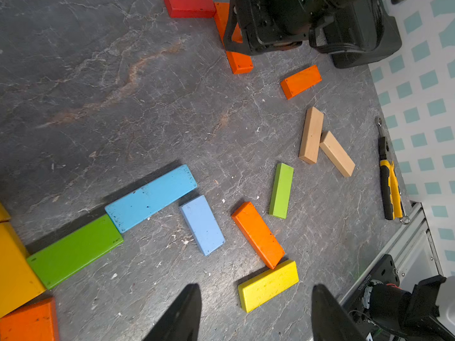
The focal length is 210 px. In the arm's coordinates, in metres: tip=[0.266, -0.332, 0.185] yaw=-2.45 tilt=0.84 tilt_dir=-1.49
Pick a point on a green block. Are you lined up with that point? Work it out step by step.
Green block: at (68, 255)
Going straight down, the gripper lands at: (172, 250)
Offset right in the image ≈ -0.088 m
Offset up in the image ≈ 0.004 m
Image right, in the arm's axes = (cos(yaw), sin(yaw)) = (cos(-2.45), sin(-2.45)) = (-0.770, -0.638)
Image up, in the arm's axes = (-sin(yaw), cos(yaw)) = (0.638, -0.770)
Move = offset right · image right + offset up · image up = -0.088 · (-0.770, -0.638) + 0.004 · (0.638, -0.770) = (0.070, 0.053) m
Goal = tip + move = (0.266, -0.332) + (0.070, 0.053) = (0.336, -0.279) m
Distance to move = √(0.070² + 0.053²) = 0.088 m
Lined up (within 0.02 m)? 0.088 ≥ 0.02, so no
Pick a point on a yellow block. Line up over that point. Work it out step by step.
Yellow block: at (7, 289)
Going straight down, the gripper lands at: (172, 250)
Offset right in the image ≈ -0.120 m
Offset up in the image ≈ -0.016 m
Image right, in the arm's axes = (cos(yaw), sin(yaw)) = (cos(-2.45), sin(-2.45)) = (-0.770, -0.638)
Image up, in the arm's axes = (-sin(yaw), cos(yaw)) = (0.638, -0.770)
Move = offset right · image right + offset up · image up = -0.120 · (-0.770, -0.638) + (-0.016) · (0.638, -0.770) = (0.082, 0.089) m
Goal = tip + move = (0.266, -0.332) + (0.082, 0.089) = (0.348, -0.243) m
Distance to move = √(0.082² + 0.089²) = 0.121 m
Lined up already (within 0.02 m)? 0.121 ≥ 0.02, so no
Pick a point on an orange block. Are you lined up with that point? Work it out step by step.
Orange block: at (248, 220)
Going straight down, the gripper lands at: (172, 250)
Offset right in the image ≈ 0.090 m
Offset up in the image ≈ 0.030 m
Image right, in the arm's axes = (cos(yaw), sin(yaw)) = (cos(-2.45), sin(-2.45)) = (-0.770, -0.638)
Image up, in the arm's axes = (-sin(yaw), cos(yaw)) = (0.638, -0.770)
Move = offset right · image right + offset up · image up = 0.090 · (-0.770, -0.638) + 0.030 · (0.638, -0.770) = (-0.050, -0.081) m
Goal = tip + move = (0.266, -0.332) + (-0.050, -0.081) = (0.216, -0.413) m
Distance to move = √((-0.050)² + (-0.081)²) = 0.095 m
Lined up (within 0.02 m)? 0.095 ≥ 0.02, so no
